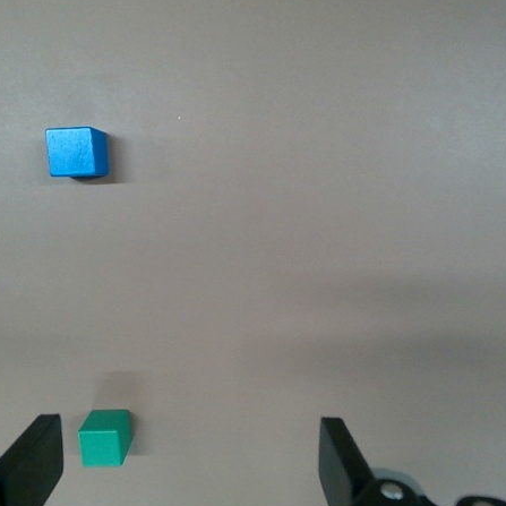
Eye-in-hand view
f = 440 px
In the gripper frame, the vertical correction needed to align with the green cube is 17.7 centimetres down.
The left/right gap between the gripper fingers and the green cube measures 12.9 centimetres to the left.
Centering the tool tip on the blue block near column 77, row 148 calls for a sideways translation of 13.8 centimetres to the left.
In the wrist view, the vertical jog that puts the tool tip in line with the blue block near column 77, row 148 is 14.9 centimetres up.
